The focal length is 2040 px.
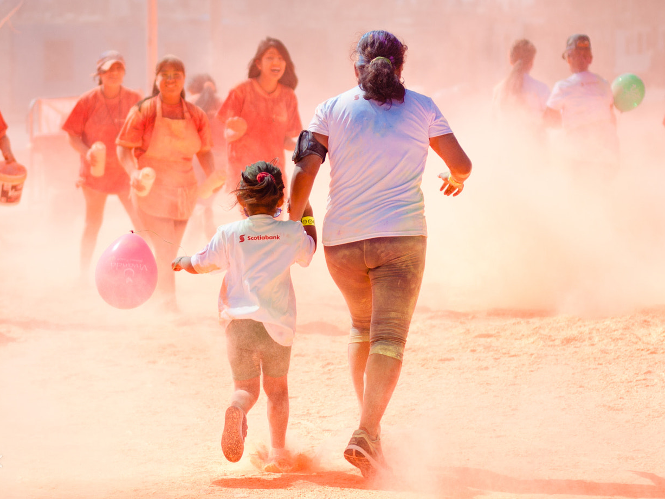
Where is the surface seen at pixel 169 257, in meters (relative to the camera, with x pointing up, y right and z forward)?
(-0.06, -1.32, 16.51)

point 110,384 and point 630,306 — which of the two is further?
point 630,306

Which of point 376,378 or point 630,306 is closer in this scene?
point 376,378

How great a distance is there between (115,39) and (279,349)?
230 ft

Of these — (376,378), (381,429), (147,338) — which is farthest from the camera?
(147,338)

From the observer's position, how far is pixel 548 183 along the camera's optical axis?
64.5 feet

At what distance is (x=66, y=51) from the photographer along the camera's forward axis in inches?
3092

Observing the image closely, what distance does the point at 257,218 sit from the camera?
30.2 ft

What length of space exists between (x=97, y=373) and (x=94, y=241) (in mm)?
6117

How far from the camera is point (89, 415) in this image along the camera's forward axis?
1171 centimetres

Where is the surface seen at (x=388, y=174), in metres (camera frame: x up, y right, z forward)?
(0.33, 0.25, 9.14)

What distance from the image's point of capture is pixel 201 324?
16.6 metres

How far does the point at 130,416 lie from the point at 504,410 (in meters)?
2.14

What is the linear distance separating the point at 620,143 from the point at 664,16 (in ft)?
91.4

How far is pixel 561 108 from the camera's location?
18.9 metres

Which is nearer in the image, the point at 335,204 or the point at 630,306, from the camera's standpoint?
the point at 335,204

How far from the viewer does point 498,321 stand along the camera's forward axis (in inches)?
630

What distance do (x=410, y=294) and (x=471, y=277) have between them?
1040 cm

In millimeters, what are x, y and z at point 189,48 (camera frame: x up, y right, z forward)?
(7454, -5311, 75803)

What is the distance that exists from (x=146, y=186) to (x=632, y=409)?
17.4 feet

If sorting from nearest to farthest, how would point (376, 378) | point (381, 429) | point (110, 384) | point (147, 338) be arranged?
1. point (376, 378)
2. point (381, 429)
3. point (110, 384)
4. point (147, 338)

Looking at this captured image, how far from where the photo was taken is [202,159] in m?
16.4

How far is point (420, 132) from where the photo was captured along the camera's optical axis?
924cm
